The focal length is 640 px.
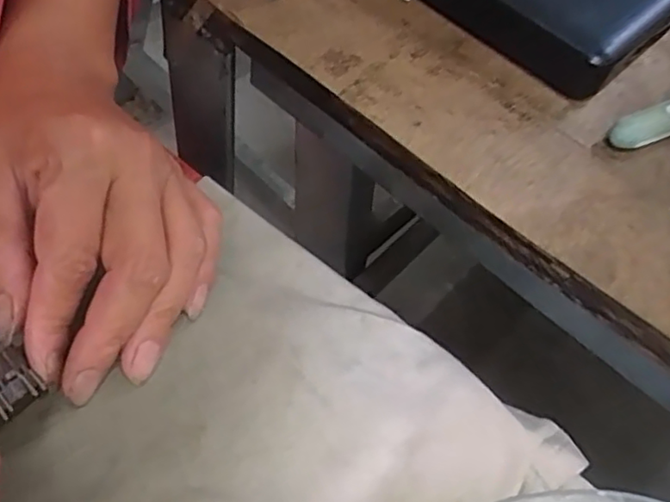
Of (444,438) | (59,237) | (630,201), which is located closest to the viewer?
(59,237)

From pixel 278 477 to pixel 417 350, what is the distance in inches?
2.80

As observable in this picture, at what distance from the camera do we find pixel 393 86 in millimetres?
271

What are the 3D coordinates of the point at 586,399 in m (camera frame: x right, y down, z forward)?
(0.120, 0.071, 0.322)

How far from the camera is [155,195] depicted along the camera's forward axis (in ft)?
0.709

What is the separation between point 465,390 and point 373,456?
0.146 ft

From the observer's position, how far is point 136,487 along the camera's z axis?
201mm

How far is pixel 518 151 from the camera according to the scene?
261mm

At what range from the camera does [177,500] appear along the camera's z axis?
0.201 meters

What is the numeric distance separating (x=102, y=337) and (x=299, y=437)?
0.073 metres

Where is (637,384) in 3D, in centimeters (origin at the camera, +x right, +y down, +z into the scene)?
(12.6, 5.5, 28.2)

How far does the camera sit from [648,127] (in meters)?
0.260

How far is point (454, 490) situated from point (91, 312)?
130 millimetres

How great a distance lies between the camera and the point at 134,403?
0.213m

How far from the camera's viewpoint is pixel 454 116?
268 mm

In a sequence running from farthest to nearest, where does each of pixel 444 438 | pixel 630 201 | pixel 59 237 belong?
pixel 630 201 > pixel 444 438 > pixel 59 237

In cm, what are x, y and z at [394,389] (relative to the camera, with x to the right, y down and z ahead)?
(2.1, 4.9, 23.3)

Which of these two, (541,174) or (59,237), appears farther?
(541,174)

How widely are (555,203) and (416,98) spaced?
0.070m

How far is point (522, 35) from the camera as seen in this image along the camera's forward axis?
0.275 meters

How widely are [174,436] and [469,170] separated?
0.480ft

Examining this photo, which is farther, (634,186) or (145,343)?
(634,186)
